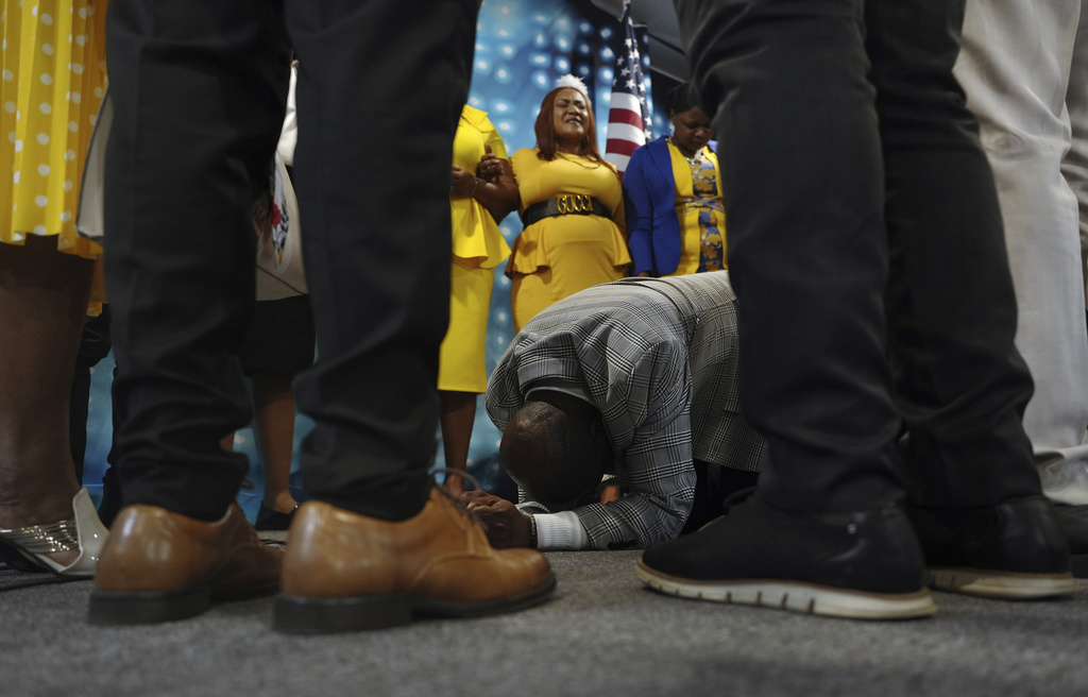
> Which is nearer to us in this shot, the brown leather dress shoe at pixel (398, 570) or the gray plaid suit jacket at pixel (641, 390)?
the brown leather dress shoe
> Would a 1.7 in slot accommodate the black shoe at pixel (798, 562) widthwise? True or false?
false
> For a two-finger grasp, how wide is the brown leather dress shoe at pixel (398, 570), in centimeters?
around 9.7 cm
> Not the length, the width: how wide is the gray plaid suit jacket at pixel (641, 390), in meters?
around 0.437 m
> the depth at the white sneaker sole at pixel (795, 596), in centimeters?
around 106.8 cm
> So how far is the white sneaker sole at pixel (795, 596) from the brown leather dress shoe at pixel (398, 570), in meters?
around 0.389 m
